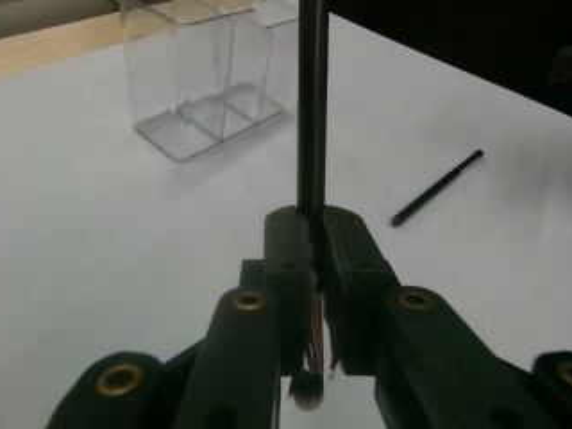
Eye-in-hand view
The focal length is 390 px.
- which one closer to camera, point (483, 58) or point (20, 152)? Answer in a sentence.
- It looks like point (20, 152) is nearer.
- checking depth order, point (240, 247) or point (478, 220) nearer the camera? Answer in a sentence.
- Point (240, 247) is closer to the camera.
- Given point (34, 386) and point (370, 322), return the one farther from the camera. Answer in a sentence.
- The farther one is point (34, 386).
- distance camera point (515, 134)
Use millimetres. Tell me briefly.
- Roughly 412mm from the viewpoint.
